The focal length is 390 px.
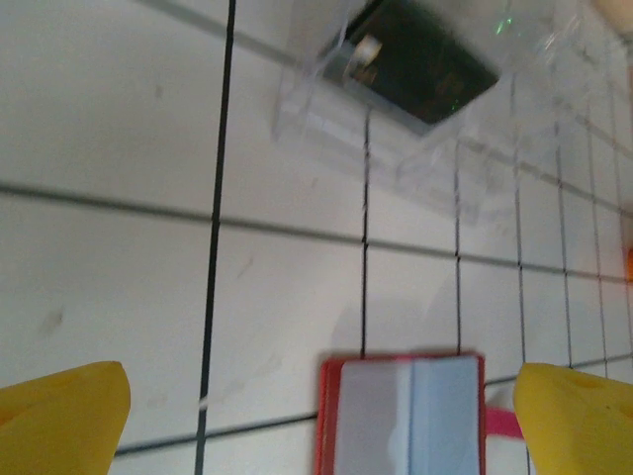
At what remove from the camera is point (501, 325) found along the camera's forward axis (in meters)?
0.335

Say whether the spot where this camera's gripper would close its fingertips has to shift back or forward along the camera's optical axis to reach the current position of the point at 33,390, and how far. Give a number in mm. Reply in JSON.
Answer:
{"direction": "back", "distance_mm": 18}

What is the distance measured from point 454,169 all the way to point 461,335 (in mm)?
131

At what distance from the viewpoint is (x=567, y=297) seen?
42.0cm

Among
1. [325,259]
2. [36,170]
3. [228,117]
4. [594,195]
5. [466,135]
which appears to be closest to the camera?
[36,170]

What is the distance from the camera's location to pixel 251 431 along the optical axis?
7.49 inches

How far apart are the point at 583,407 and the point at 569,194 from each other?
1.501 ft

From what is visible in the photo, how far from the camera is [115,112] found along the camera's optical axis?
167 mm

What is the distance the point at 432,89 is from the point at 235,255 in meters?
0.134

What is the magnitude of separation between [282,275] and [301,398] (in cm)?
6.6

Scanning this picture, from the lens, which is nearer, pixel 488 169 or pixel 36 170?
pixel 36 170

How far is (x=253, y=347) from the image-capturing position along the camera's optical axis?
0.195 m

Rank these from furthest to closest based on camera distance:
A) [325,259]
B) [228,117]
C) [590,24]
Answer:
[590,24] → [325,259] → [228,117]

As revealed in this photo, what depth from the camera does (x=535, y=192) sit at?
0.398 meters

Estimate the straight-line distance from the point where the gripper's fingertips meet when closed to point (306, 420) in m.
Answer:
0.132

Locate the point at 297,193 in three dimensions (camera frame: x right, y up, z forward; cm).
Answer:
(-1.0, 2.6, 22.0)

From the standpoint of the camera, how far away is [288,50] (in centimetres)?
22.6

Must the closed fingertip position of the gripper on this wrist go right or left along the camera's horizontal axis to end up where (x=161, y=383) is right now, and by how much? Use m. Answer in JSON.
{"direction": "left", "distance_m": 0.068}

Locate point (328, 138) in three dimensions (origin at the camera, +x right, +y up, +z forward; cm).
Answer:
(0.9, 6.2, 23.7)

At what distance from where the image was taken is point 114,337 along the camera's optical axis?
0.159 meters

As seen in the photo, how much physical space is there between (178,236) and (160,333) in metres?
0.044

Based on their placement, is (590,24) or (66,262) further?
(590,24)

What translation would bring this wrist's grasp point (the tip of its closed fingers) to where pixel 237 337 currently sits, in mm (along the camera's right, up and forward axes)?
(-39, -14, 97)

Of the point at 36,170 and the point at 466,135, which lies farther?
the point at 466,135

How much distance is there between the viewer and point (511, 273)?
1.159ft

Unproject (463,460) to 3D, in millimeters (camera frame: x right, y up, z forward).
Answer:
(103, -153, 268)

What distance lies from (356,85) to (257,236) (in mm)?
94
